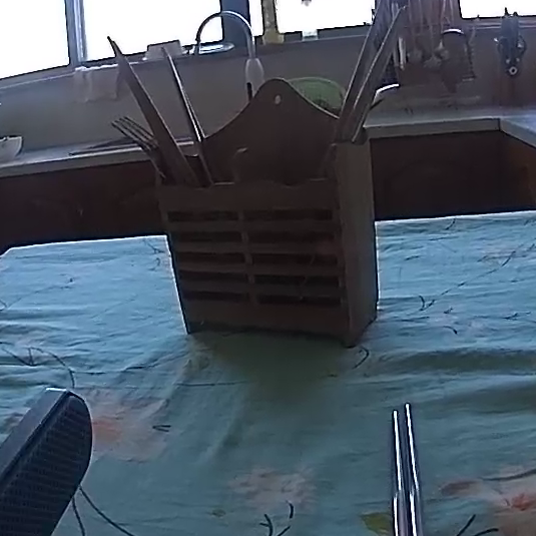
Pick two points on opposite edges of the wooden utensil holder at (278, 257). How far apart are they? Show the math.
Actual size: about 14.4 cm
Edge pixels: (172, 261), (373, 241)
Apparent size = sqrt((373 - 172)^2 + (261 - 241)^2) = 202 px
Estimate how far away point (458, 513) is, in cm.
22.4
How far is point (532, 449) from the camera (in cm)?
25.7
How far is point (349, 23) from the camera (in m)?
2.358
